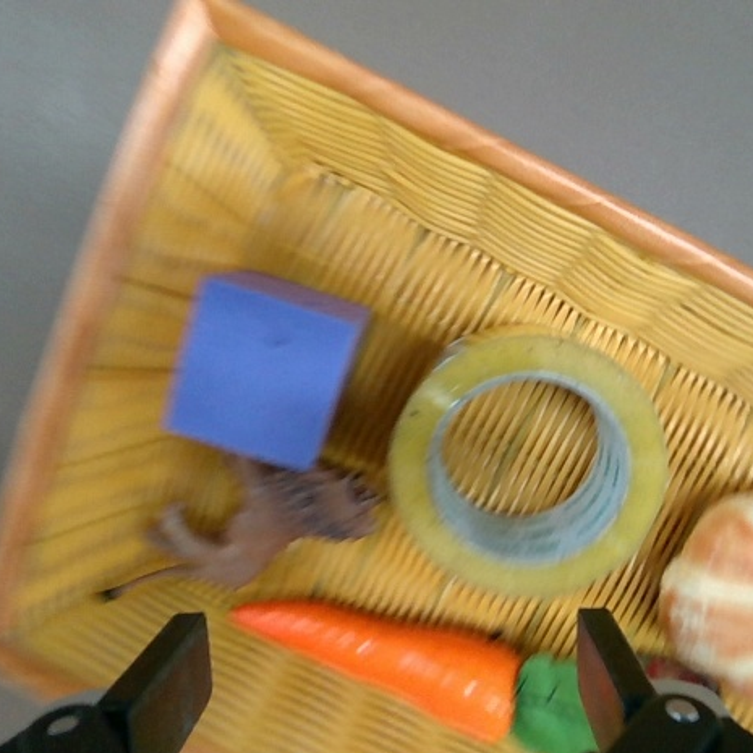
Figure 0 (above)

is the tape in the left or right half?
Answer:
right
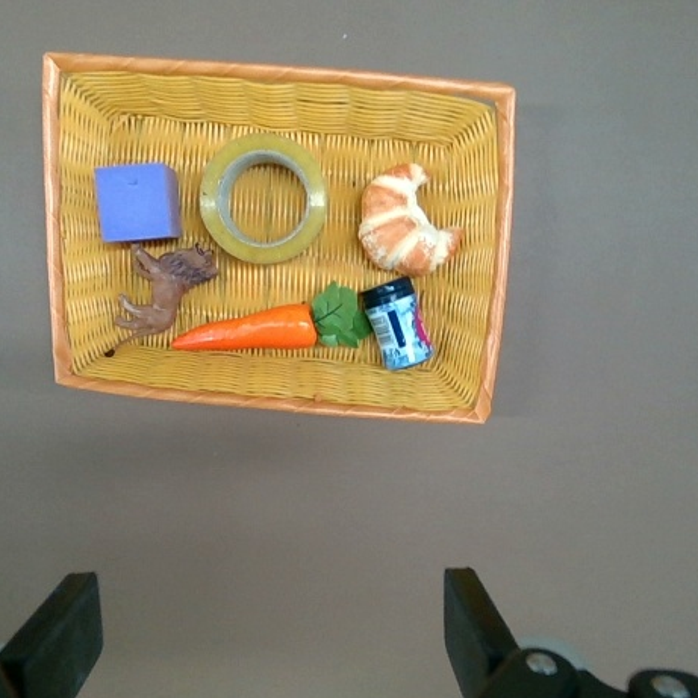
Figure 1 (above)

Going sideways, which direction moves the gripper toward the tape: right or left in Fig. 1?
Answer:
left
